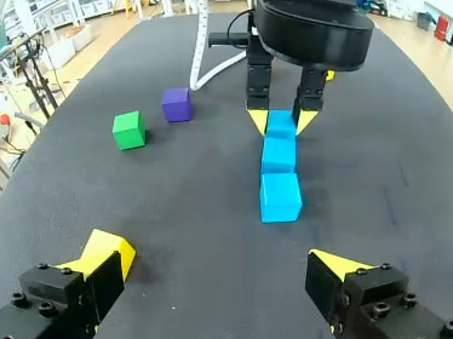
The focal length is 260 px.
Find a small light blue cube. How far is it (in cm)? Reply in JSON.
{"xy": [281, 127], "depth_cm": 24.7}
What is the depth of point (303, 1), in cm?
12.7
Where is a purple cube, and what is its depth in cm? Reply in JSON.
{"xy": [176, 99], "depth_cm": 28.9}
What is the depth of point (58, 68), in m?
2.37
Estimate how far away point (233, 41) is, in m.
0.19
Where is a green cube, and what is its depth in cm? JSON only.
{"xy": [127, 125], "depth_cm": 26.6}
